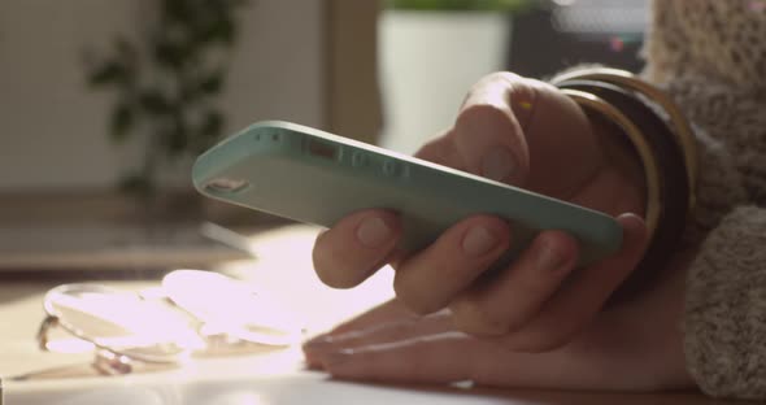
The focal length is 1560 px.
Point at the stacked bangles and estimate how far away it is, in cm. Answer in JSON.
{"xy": [651, 148], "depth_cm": 52.0}
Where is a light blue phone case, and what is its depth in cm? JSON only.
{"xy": [379, 183], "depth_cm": 40.9}
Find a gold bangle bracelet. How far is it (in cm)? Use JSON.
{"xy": [636, 144], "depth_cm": 52.2}
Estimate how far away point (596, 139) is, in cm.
54.4
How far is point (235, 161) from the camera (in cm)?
39.7
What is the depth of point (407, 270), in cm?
46.1
